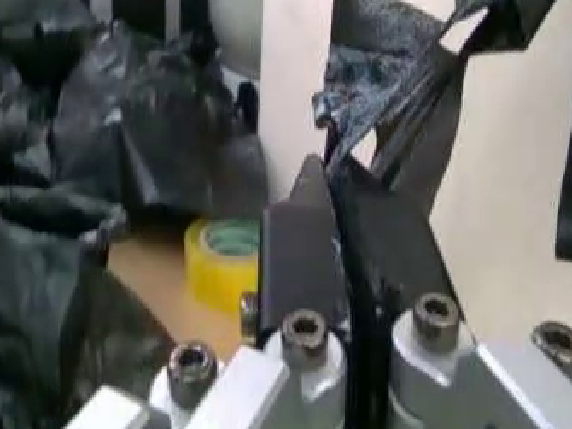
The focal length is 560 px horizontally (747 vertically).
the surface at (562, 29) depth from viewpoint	454 mm
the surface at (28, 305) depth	454 mm
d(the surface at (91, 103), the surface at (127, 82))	54 mm
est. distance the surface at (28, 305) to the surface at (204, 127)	403 mm
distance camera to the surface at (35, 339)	451 mm
